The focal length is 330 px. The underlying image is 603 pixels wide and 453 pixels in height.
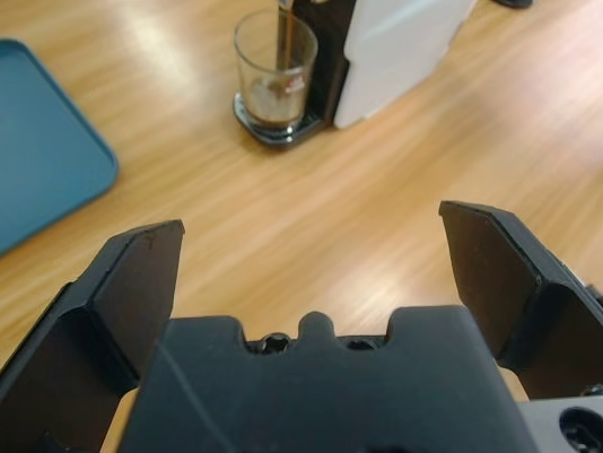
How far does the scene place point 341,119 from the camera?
0.385 meters

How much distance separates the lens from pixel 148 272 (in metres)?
0.097

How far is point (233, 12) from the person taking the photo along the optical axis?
0.459m

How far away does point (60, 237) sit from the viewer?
0.316 metres

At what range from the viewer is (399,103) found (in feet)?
1.431

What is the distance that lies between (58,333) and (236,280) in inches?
10.01

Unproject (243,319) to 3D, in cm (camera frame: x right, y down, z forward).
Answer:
(-5.4, 8.6, 30.8)

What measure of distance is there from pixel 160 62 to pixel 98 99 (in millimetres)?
84

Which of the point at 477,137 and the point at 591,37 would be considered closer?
the point at 477,137

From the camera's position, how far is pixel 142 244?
0.096 meters

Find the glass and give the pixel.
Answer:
[274,63]

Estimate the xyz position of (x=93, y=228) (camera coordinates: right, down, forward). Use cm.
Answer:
(-19.7, 0.2, 32.4)

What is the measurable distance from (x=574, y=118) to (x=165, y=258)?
0.589m

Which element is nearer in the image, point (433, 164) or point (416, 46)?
point (416, 46)

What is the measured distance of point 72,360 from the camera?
71 millimetres

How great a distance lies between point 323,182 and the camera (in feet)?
1.233

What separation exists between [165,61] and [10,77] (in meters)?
0.162

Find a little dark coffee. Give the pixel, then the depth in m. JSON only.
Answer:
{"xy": [272, 115], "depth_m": 0.338}

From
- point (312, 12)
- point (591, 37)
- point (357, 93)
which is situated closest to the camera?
point (312, 12)
